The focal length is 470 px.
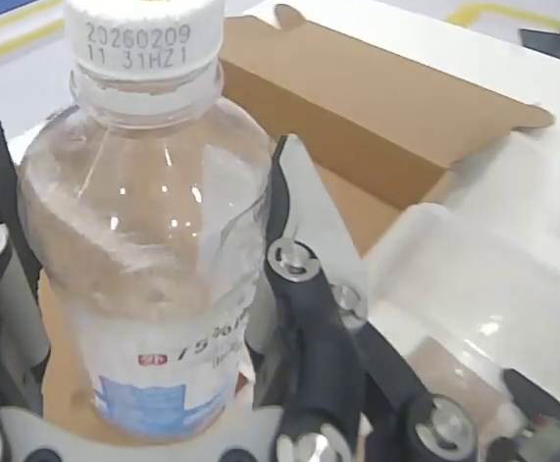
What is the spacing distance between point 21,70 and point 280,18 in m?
1.68

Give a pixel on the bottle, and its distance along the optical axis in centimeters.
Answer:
(140, 241), 9.9 centimeters

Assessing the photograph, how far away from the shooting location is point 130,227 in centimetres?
9.8

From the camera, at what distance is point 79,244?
98 millimetres

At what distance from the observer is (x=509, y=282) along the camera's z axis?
0.38 metres

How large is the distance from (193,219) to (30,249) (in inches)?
1.63

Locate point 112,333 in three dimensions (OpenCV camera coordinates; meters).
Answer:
(-0.041, 0.026, 0.116)

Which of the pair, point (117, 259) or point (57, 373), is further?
point (57, 373)

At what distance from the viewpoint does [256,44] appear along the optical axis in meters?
0.60

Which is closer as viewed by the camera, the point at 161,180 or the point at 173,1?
the point at 173,1

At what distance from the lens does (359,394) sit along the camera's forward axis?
0.275ft

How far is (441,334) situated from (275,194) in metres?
0.34

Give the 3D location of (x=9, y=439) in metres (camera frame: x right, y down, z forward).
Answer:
(-0.036, 0.029, 0.062)

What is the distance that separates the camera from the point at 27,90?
5.812 ft

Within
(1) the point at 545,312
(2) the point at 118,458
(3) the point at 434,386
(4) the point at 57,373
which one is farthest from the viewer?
(3) the point at 434,386

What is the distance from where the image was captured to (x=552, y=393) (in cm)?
40.3

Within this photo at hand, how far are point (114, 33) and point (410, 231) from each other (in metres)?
0.31

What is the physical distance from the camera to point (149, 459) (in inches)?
2.53
